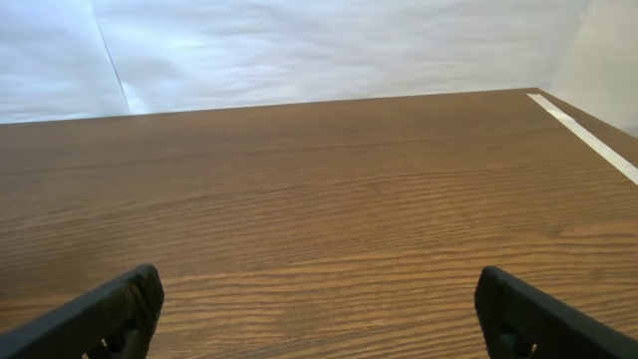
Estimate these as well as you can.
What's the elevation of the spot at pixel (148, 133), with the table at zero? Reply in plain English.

Its height is 0.0 centimetres.

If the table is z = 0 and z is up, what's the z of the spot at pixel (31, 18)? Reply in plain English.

Its height is 16.0 centimetres.

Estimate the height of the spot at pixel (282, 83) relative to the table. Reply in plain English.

It's 4.0 centimetres up.

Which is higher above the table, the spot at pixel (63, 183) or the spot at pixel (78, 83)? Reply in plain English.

It's the spot at pixel (78, 83).

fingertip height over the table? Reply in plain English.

I'd estimate 16.1 centimetres.

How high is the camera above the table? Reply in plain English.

It's 24.5 centimetres up.

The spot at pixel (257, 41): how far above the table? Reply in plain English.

It's 11.5 centimetres up.

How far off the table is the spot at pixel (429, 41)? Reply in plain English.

It's 10.2 centimetres up.

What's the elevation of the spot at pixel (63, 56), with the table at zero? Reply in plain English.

It's 10.6 centimetres up.

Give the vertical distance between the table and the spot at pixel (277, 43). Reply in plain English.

It's 11.0 centimetres up.

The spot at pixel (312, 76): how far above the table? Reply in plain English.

Its height is 5.1 centimetres.

